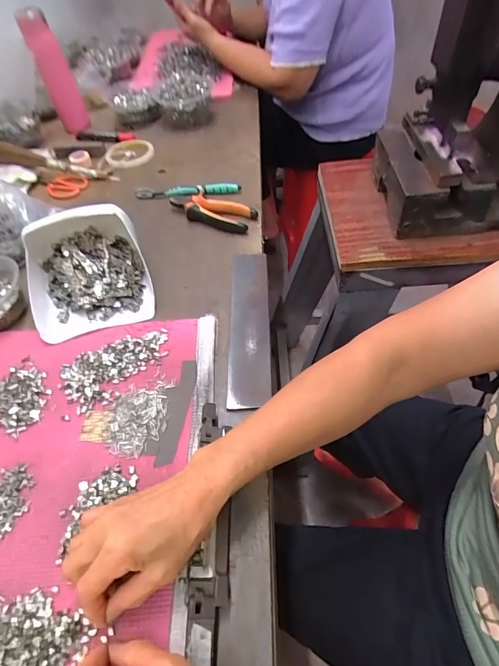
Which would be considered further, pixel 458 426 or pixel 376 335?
pixel 458 426

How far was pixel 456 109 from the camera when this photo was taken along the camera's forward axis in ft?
1.75

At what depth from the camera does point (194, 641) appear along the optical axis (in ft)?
0.94

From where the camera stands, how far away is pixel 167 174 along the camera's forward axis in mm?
777

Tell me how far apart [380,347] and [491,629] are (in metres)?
0.27

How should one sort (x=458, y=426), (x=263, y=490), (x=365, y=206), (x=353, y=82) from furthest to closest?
1. (x=353, y=82)
2. (x=365, y=206)
3. (x=458, y=426)
4. (x=263, y=490)

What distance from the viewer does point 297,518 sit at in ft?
3.33

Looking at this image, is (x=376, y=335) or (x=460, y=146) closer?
(x=376, y=335)

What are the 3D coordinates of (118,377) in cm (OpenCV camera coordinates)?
(-15.1, 5.1, 45.3)

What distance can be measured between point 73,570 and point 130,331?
0.898 feet

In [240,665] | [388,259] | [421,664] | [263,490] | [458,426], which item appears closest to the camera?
[240,665]

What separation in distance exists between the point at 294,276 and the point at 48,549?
80.2 centimetres

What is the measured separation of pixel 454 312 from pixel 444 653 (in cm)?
35.1

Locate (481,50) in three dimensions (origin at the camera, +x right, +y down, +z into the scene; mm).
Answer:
(283, -344, 480)

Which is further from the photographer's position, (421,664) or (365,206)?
(365,206)

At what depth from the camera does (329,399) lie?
1.157 feet

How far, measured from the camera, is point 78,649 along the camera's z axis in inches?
11.80

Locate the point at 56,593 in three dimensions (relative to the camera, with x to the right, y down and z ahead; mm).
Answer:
(-160, 216, 325)

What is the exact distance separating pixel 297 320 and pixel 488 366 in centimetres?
86.1

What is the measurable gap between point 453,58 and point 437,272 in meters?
0.28

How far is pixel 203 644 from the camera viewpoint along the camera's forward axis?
11.35 inches

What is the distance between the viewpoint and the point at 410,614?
1.396ft

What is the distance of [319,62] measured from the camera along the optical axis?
3.199 feet
